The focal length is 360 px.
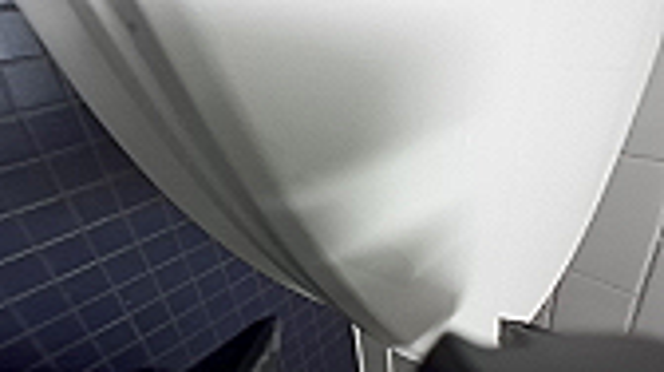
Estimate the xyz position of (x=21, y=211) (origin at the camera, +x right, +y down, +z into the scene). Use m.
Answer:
(-0.370, 0.020, 0.426)

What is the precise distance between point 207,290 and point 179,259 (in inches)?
3.37

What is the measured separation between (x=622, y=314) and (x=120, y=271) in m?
0.66

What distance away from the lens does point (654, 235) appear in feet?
1.20

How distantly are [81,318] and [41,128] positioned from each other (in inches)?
10.47

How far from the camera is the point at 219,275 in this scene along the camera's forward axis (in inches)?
24.86

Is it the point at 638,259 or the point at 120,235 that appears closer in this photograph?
the point at 638,259

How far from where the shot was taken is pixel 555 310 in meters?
0.48

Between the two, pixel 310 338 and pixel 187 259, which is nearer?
pixel 187 259

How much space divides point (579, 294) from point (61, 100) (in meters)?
0.69

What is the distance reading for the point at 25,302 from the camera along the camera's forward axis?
0.45 m

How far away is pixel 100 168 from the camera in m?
0.47

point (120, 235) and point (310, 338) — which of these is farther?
point (310, 338)

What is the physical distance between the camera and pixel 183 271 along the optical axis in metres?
0.58

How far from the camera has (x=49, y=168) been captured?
435 millimetres

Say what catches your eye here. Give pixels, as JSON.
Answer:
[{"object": "white lid", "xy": [397, 148]}]

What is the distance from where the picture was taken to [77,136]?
0.45 meters

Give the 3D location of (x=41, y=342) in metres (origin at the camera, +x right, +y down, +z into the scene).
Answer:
(-0.384, 0.198, 0.474)
